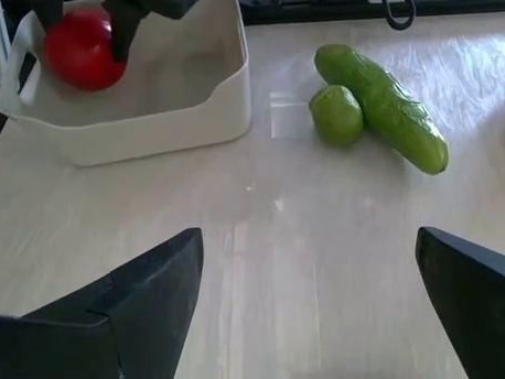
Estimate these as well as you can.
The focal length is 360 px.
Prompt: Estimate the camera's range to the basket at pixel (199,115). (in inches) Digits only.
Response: 11.8

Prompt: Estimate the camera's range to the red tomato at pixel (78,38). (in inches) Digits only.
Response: 12.2

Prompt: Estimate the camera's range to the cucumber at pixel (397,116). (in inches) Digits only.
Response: 11.6

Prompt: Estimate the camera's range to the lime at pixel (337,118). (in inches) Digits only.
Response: 11.9

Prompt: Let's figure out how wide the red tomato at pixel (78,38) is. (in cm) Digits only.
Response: 6.0

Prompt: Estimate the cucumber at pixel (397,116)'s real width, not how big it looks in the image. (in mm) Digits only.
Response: 42

